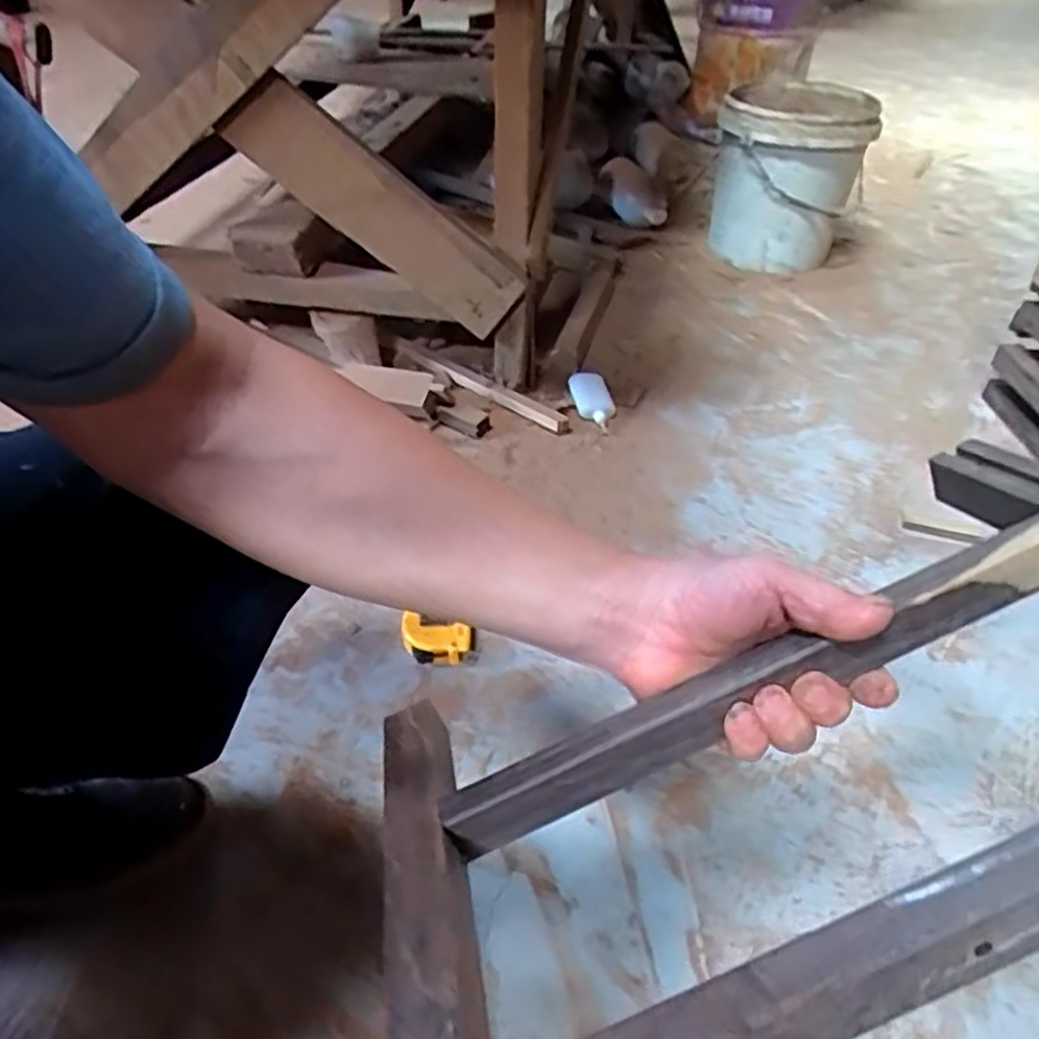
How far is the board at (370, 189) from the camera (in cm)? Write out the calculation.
Endpoints: (245, 102), (508, 312)
Real span ~ 39.5 cm
Span in the image = sqrt((508 - 245)**2 + (312 - 102)**2) = 337 px
Focal length ~ 750 px
Distance = focal length * real span / span in the image = 750 * 39.5 / 337 = 87.9 cm
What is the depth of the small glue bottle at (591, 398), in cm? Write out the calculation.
Endpoints: (581, 371), (606, 432)
Real span ~ 8.9 cm
Span in the image = sqrt((606 - 581)**2 + (432 - 371)**2) = 66 px
Distance = focal length * real span / span in the image = 750 * 8.9 / 66 = 101.1 cm
